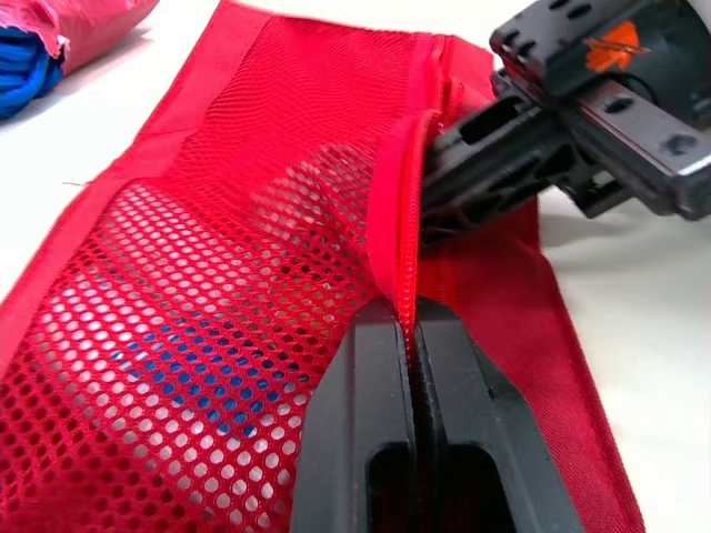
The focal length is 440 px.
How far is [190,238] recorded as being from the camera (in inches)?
5.24

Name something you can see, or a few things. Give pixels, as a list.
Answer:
- mesh pocket (199, 310)

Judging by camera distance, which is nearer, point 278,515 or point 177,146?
point 278,515

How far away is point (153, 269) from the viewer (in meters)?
0.123

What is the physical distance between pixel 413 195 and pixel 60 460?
0.095 meters

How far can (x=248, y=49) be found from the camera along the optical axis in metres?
0.220

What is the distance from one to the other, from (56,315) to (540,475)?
0.395 ft

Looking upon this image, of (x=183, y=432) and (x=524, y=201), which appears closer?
(x=183, y=432)

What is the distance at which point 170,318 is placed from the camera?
0.110 m

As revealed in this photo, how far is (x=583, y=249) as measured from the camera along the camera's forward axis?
14.6 cm

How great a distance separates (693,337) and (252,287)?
122 millimetres

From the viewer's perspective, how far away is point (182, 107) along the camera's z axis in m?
0.207

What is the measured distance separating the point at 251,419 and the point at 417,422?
0.040 meters

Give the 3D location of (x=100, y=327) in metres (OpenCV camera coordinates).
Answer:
(-0.066, 0.015, 0.110)

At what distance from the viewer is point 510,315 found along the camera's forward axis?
0.423 ft

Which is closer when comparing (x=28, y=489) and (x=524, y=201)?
(x=28, y=489)

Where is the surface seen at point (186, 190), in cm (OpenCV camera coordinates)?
(-6.1, -2.8, 15.5)

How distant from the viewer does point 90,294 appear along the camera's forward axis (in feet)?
0.391
